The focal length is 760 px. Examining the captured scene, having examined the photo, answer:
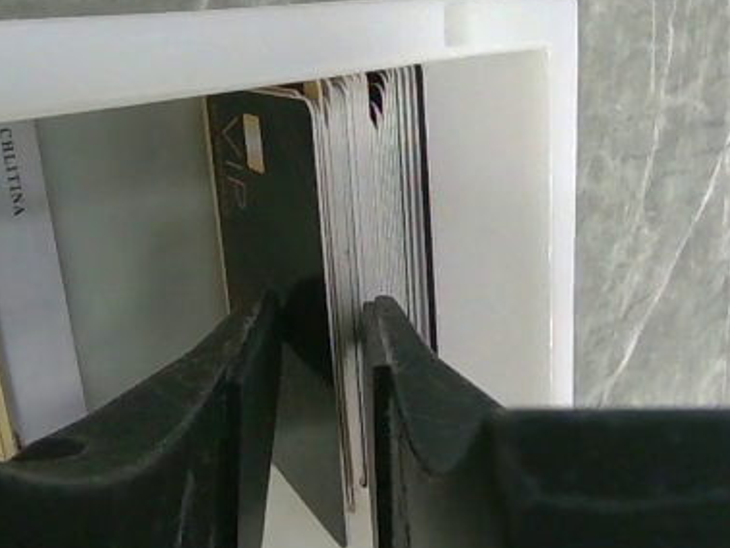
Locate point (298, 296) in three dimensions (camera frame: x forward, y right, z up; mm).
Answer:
(140, -12, -4)

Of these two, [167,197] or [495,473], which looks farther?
[167,197]

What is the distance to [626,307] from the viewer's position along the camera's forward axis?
342 mm

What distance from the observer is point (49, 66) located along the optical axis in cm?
9.7

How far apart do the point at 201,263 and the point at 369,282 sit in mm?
47

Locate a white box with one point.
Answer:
(201, 51)

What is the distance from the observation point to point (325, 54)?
0.392 feet

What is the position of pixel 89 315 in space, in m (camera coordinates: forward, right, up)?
(0.153, -0.056, -0.008)

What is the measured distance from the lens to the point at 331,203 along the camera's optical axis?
12.9 centimetres

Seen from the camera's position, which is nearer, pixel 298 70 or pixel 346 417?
pixel 298 70

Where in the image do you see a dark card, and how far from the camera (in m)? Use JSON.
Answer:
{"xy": [269, 184], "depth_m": 0.141}

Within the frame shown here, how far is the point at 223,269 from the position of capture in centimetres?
16.9

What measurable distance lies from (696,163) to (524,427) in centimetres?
36.1

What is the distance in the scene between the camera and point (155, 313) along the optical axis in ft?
0.535

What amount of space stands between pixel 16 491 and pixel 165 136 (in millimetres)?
121

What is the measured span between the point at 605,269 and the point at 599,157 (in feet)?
0.161

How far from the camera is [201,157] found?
0.162 m

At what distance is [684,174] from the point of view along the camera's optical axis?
0.353 m
